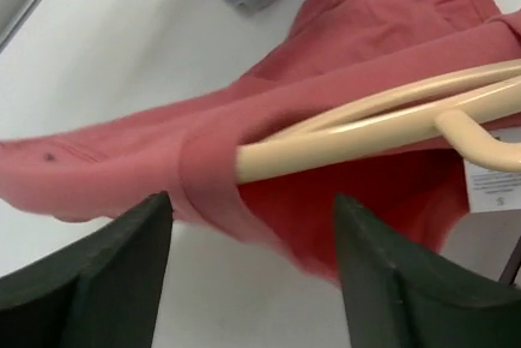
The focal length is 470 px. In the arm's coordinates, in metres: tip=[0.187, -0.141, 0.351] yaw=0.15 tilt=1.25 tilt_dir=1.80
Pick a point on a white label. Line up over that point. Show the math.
White label: pixel (492, 190)
Spot straight below the gripper: (349, 288)
Gap right in the picture ≈ 0.086 m
Gap up in the picture ≈ 0.015 m
Picture right, in the arm's axes = (cos(yaw), sin(yaw)) = (cos(0.15), sin(0.15)) = (0.989, 0.149)
Picture up, in the arm's axes = (-sin(yaw), cos(yaw)) = (-0.149, 0.989)
Move = gap right · picture right + gap up · picture up = 0.086 · (0.989, 0.149) + 0.015 · (-0.149, 0.989) = (0.083, 0.028) m
Goal = tip + move = (0.187, -0.141) + (0.083, 0.028) = (0.270, -0.113) m
Length of the move = √(0.083² + 0.028²) = 0.088 m
Lined up already (within 0.02 m)? 0.088 ≥ 0.02, so no
